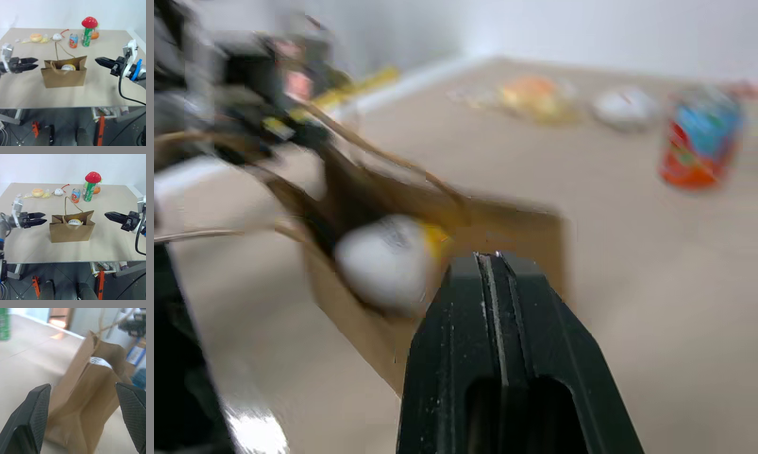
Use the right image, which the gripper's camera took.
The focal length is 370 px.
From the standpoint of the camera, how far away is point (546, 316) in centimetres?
6.8

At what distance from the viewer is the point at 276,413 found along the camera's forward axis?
0.852 ft

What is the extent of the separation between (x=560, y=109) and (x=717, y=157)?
245mm

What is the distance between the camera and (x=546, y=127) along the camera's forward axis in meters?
0.526

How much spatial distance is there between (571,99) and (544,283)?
1.832ft

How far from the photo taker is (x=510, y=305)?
0.230 ft

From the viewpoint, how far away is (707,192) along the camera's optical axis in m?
0.354

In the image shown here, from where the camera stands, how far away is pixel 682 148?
0.366m

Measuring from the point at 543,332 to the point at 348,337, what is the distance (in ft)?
0.820

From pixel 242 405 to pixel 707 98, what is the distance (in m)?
0.471

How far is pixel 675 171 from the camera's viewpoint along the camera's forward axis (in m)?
0.376

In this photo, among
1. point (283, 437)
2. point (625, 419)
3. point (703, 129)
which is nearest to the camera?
point (625, 419)

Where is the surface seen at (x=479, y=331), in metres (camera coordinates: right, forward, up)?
(0.005, 0.064, -0.018)

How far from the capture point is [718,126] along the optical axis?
35.0 cm

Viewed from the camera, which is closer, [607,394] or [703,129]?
[607,394]

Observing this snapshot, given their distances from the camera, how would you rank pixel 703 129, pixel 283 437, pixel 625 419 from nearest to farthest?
pixel 625 419 < pixel 283 437 < pixel 703 129

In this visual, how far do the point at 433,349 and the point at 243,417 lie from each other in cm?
27.1

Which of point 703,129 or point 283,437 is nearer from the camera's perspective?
point 283,437

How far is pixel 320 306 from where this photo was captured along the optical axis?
318mm

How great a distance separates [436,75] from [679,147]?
1.861 feet

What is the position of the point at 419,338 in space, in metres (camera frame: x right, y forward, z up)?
(-0.006, 0.066, -0.019)

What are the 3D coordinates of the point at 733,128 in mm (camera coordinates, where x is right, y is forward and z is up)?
(270, 355, 97)
